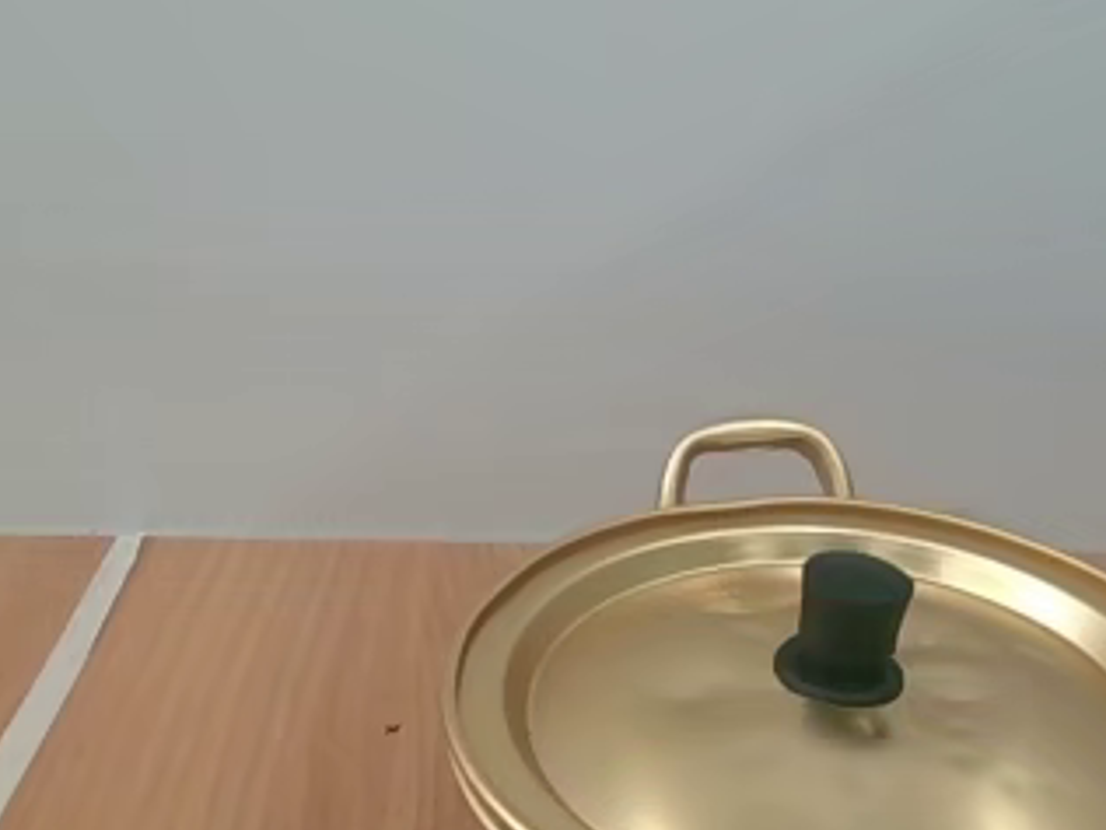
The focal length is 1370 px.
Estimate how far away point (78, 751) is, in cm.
37.9
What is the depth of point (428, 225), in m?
0.44
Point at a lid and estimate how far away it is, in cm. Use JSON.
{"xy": [820, 726], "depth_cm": 27.2}
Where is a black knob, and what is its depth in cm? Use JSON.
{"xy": [859, 597], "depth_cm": 27.4}
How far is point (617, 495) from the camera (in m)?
0.49
